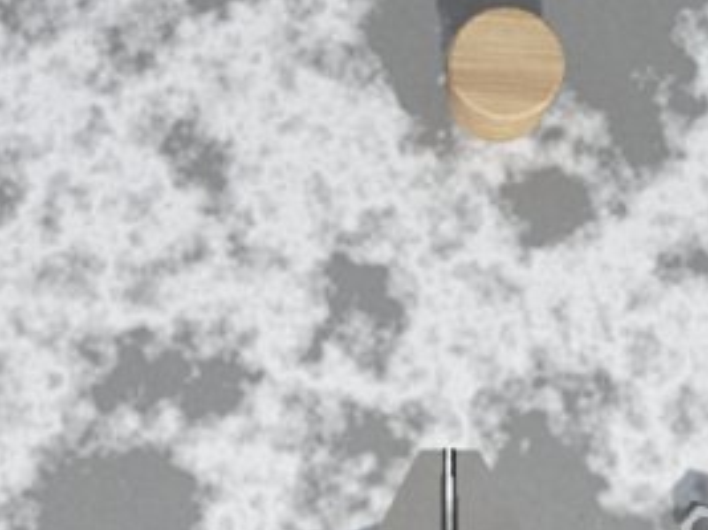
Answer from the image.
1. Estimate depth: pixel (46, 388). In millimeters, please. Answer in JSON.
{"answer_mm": 272}
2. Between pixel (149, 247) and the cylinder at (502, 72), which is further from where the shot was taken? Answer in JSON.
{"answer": "pixel (149, 247)"}
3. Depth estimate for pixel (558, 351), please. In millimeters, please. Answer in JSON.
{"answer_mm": 259}
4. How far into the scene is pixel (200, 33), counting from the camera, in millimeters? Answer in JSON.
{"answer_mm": 273}
